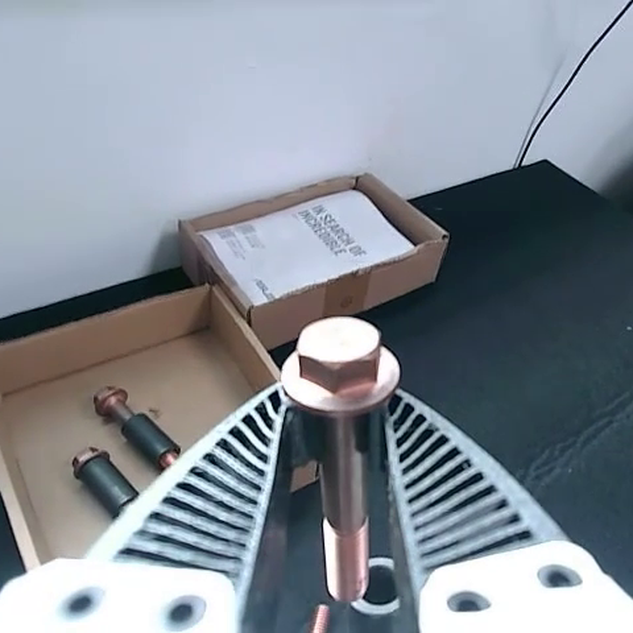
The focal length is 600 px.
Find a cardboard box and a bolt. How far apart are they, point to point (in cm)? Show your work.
Cardboard box: pixel (352, 293), depth ~ 48.4 cm
Bolt: pixel (338, 348), depth ~ 11.5 cm
Difference in the image plane ~ 2.9 cm
Depth difference = 48.4 - 11.5 = 36.9 cm
Distance = sqrt(difference in the image plane**2 + depth difference**2) = sqrt(2.9**2 + 36.9**2) = 37.0 cm
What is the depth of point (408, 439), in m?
0.106
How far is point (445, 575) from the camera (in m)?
0.078
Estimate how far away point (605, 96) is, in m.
0.758
